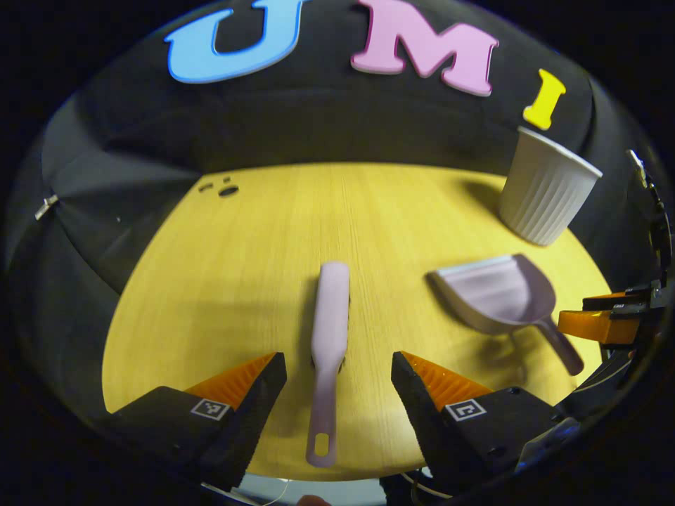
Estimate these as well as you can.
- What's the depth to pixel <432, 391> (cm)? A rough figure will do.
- It's about 9 cm away.
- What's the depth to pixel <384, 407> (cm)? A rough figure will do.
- It's about 18 cm away.
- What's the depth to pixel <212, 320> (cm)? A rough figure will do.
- It's about 26 cm away.
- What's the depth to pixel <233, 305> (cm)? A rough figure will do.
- It's about 28 cm away.
